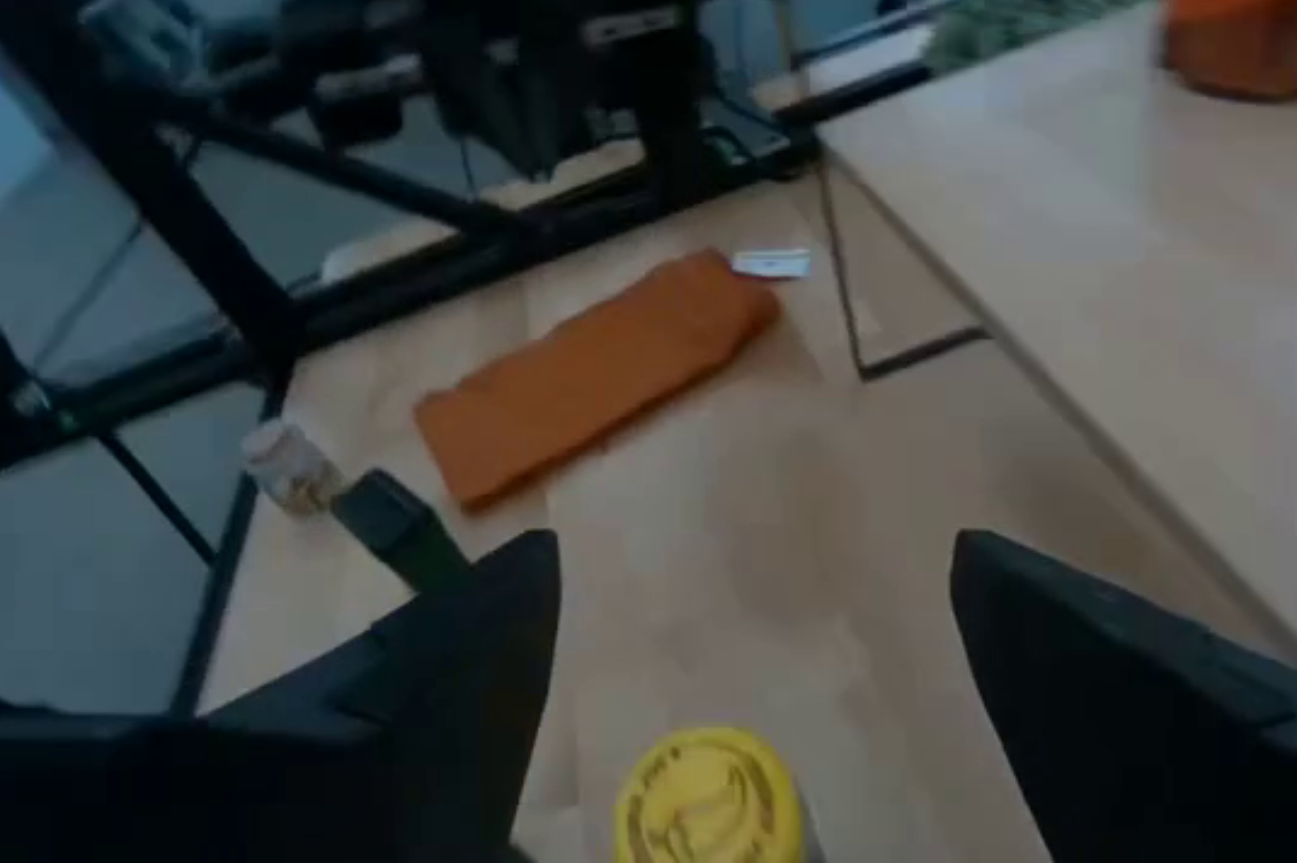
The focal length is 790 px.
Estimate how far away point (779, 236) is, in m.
0.575
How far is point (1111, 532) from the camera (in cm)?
33.4
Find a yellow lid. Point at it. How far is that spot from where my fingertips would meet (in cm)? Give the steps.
Where the fingertips would meet: at (757, 564), depth ≈ 10.9 cm
Yellow lid: at (709, 810), depth ≈ 19.2 cm
Forward = object depth - fingertip depth = 19.2 - 10.9 = 8.3 cm
Right of the fingertips ≈ -0.4 cm
Down from the fingertips ≈ 7.5 cm
Total distance = √(forward² + right² + down²) = √(8.3² + (-0.4)² + 7.5²) = 11.2 cm
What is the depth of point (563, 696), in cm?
35.5
